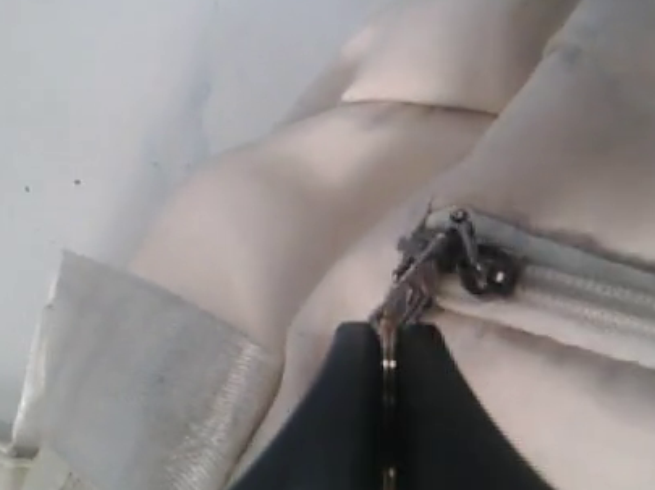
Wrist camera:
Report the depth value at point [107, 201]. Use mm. It's about 363 millimeters away.
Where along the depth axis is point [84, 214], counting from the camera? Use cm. Looks like 36.4 centimeters.
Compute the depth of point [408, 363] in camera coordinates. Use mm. Point [408, 363] sits about 102 millimeters away.
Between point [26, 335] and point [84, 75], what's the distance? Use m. The distance is about 0.126 meters.
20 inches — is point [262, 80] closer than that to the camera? yes
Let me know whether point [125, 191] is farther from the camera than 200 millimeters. yes
